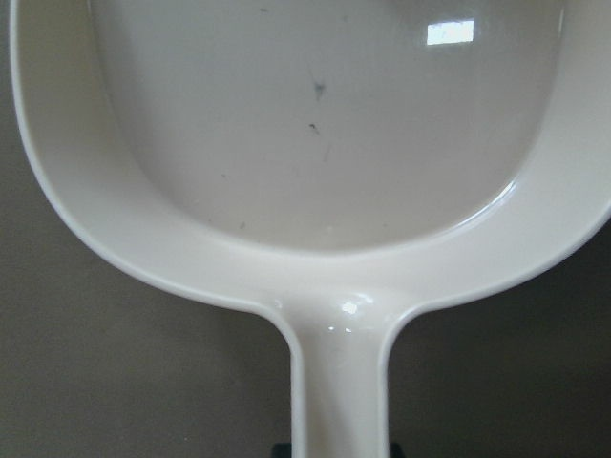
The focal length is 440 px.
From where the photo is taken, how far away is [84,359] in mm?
219

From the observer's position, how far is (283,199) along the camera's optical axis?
0.19 meters

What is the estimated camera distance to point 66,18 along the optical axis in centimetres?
17.5

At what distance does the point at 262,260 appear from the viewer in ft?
0.60

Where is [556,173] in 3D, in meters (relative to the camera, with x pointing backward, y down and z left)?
(-0.176, -0.023, -0.100)

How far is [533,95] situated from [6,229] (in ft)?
0.81

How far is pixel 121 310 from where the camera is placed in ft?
0.71

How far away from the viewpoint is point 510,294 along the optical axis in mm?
209

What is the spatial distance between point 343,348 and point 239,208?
8.2 cm

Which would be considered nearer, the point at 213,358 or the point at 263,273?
the point at 263,273

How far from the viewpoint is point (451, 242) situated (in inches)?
7.30

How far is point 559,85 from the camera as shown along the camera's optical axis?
0.18m

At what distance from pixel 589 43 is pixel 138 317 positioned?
9.10 inches

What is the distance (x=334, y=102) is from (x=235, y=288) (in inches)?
3.50

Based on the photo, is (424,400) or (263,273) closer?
(263,273)

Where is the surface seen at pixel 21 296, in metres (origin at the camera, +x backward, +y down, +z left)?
(-0.216, 0.032, 0.139)

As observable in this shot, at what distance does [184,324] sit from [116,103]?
0.11m

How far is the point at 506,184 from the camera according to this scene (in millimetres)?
190

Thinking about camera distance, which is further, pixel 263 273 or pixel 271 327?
pixel 271 327

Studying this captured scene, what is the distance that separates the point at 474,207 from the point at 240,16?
0.420 ft

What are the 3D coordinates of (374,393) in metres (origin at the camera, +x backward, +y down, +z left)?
(-0.134, 0.049, -0.021)
